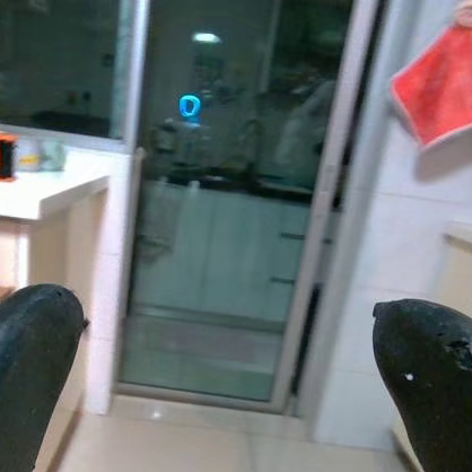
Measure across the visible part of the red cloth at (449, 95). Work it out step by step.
Actual span: about 20.1 cm
Edges: (429, 48), (464, 129)
Span in the image = sqrt((464 - 429)^2 + (129 - 48)^2) = 88 px
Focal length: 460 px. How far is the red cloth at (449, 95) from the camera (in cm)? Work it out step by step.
Depth = focal length * actual span / span in the image = 460 * 20.1 / 88 = 105.1 cm
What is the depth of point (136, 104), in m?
1.185
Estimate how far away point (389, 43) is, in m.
1.142
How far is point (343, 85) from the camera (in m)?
1.215
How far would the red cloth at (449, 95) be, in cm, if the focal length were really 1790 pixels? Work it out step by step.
Depth = focal length * actual span / span in the image = 1790 * 20.1 / 88 = 408.9 cm
